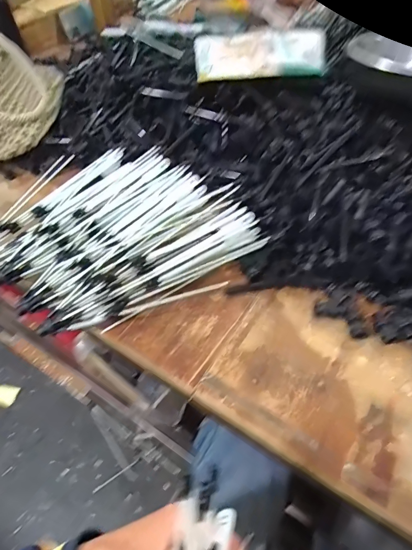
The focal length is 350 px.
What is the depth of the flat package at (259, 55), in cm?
63.7
